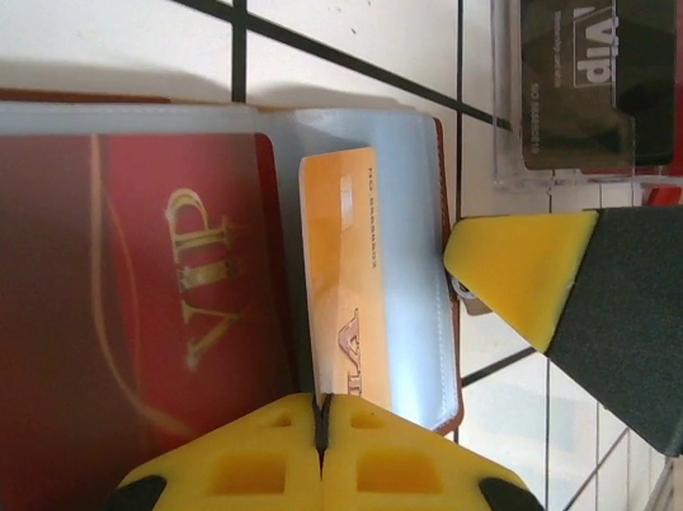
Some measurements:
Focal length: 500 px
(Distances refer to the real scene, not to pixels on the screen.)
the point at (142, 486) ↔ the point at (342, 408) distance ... 34 millimeters
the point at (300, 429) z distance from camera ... 78 millimeters
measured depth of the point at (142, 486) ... 61 millimeters
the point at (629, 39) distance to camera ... 190 millimeters
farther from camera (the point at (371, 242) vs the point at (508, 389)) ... the point at (508, 389)
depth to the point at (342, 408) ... 85 millimeters
